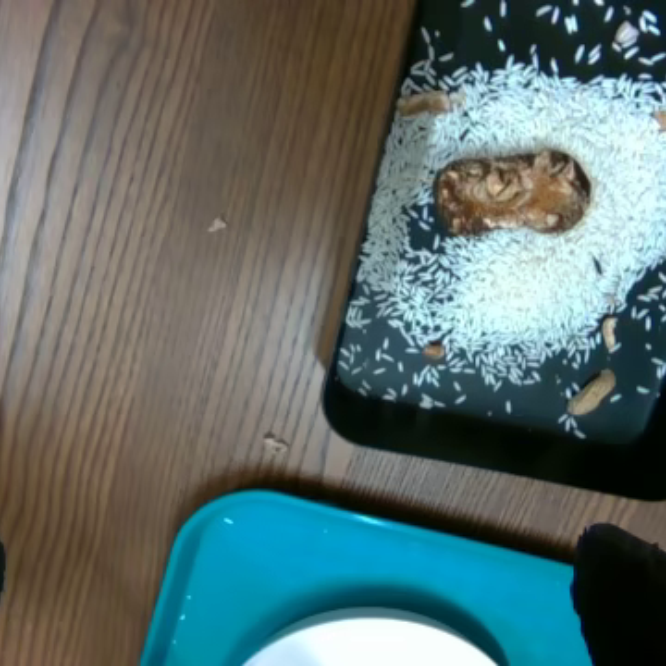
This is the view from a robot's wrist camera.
What is the fingertip distance to the black tray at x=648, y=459, in mm? No need to be exact. Say it as you would aloud.
two hundred eighty-three millimetres
